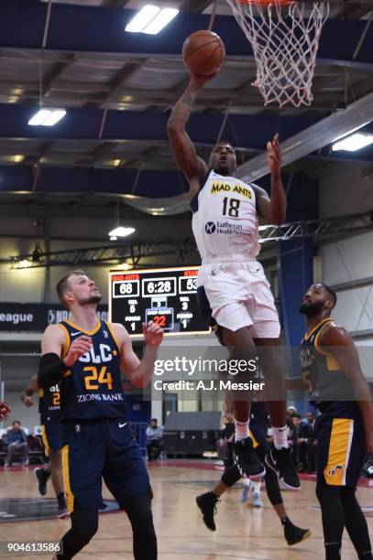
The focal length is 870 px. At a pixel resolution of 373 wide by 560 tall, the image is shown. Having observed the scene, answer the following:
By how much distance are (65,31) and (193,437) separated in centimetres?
1674

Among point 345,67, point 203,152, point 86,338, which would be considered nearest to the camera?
point 86,338

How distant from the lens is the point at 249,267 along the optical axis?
227 inches

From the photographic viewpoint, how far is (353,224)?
2539cm

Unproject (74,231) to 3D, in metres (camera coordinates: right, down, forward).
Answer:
(-4.09, -1.76, 31.84)

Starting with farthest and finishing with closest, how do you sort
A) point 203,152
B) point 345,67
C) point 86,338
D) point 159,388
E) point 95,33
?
1. point 203,152
2. point 345,67
3. point 95,33
4. point 159,388
5. point 86,338

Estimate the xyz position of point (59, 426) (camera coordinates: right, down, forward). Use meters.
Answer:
(-1.44, 1.66, 9.84)

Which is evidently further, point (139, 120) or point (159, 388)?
point (139, 120)

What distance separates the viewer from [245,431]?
19.1 ft

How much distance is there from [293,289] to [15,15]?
15.8 metres

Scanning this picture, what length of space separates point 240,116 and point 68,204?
45.3 ft

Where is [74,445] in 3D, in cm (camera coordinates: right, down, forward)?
(-68, 101, 533)

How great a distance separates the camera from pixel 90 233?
31859 mm

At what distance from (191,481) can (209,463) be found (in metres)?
7.21

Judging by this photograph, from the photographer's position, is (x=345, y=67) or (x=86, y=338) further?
(x=345, y=67)

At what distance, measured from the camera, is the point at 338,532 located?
5855mm

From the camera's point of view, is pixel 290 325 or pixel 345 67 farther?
pixel 290 325

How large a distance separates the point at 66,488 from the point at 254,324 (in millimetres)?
1584

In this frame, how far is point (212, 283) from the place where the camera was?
225 inches

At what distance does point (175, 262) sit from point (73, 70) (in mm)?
15739

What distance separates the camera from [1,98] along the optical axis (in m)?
19.0

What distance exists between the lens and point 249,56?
44.8 feet

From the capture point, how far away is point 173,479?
17.6 metres
